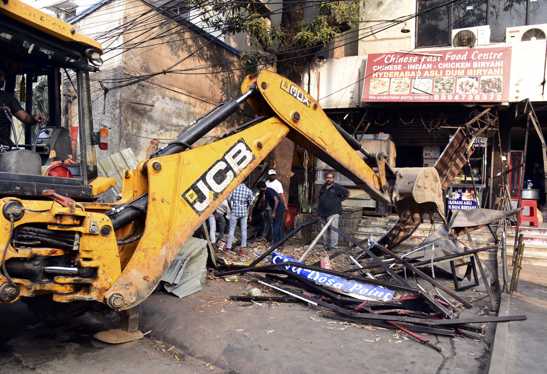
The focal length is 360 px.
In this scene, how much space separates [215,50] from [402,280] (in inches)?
460

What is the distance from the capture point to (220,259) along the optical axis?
732cm

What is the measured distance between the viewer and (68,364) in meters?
3.54

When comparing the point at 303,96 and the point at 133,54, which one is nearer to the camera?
the point at 303,96

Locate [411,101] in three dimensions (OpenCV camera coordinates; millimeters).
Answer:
(4235, -2616, 11086)

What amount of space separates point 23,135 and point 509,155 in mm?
12765

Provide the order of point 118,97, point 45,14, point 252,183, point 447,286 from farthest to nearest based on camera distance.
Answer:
point 252,183 > point 118,97 > point 447,286 > point 45,14

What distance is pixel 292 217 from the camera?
43.7 ft

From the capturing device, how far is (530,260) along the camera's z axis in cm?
882

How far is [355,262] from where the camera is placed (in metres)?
6.04

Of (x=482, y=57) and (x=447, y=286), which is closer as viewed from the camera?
(x=447, y=286)

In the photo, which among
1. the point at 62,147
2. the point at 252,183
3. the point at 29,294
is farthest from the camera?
the point at 252,183

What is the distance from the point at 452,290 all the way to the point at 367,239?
1.72 metres

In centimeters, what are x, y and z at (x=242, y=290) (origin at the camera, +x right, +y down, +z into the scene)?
(-52, 174, 604)

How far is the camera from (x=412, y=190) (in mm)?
4988

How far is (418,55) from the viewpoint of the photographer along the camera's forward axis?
11.0 meters

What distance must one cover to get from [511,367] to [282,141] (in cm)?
890

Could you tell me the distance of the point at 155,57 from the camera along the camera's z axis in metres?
11.4

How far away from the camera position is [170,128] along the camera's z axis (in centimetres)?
1220

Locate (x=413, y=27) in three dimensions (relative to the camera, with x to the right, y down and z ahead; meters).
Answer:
(4.56, -5.20, 11.79)

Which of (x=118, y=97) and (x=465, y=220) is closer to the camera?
(x=465, y=220)

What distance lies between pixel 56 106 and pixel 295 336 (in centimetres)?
380

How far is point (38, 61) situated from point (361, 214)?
951cm
